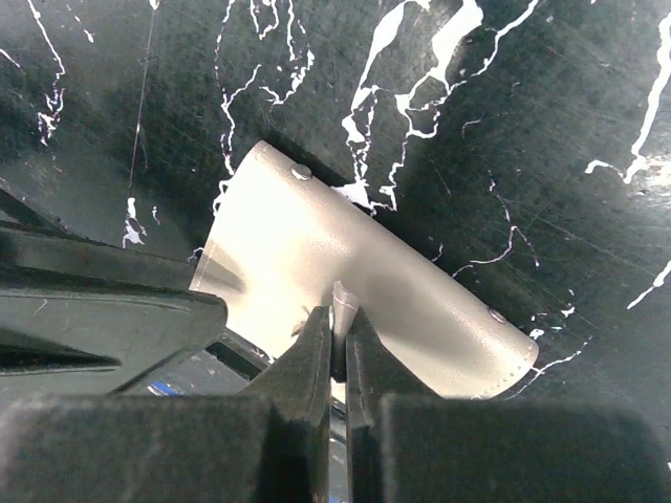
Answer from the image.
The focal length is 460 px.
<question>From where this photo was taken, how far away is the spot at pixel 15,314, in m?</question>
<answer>around 0.118 m</answer>
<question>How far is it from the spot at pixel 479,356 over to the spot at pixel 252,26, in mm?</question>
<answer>around 116 mm</answer>
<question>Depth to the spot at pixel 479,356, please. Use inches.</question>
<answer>around 5.5 in</answer>
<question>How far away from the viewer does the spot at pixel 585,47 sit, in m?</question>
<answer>around 0.094 m</answer>
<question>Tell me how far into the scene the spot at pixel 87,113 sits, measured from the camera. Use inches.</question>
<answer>around 6.6 in</answer>
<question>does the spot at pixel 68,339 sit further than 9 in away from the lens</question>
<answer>no</answer>
